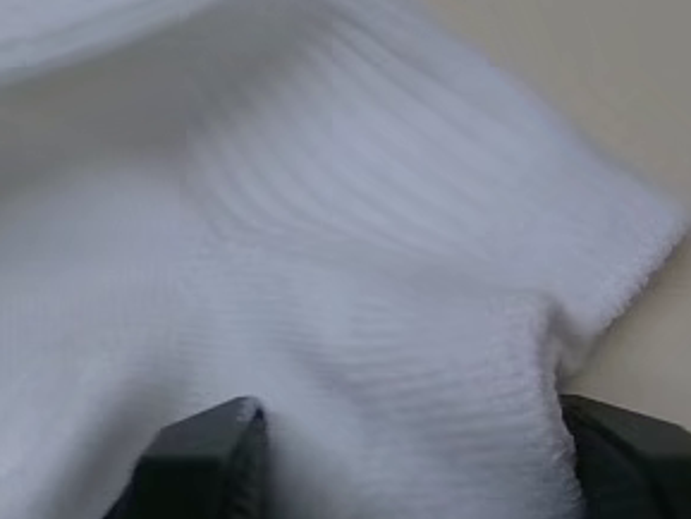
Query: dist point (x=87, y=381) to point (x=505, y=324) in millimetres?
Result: 45 millimetres
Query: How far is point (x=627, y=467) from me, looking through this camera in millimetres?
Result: 75 millimetres
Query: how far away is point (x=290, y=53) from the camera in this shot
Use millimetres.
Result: 121 millimetres
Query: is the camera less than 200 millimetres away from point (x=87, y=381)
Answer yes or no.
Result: yes
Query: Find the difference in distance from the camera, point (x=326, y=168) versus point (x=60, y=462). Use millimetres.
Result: 23 millimetres
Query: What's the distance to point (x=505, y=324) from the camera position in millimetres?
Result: 91 millimetres
